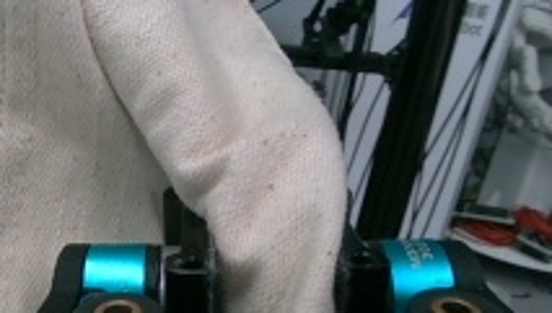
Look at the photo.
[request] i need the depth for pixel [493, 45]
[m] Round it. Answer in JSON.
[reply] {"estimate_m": 2.4}
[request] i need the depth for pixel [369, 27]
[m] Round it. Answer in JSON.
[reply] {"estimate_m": 1.2}
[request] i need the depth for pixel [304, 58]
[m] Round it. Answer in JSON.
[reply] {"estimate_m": 1.2}
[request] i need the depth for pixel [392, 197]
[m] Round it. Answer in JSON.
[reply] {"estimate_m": 1.4}
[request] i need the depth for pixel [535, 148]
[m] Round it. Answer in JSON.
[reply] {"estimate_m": 2.9}
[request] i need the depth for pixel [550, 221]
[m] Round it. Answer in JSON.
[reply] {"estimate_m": 2.8}
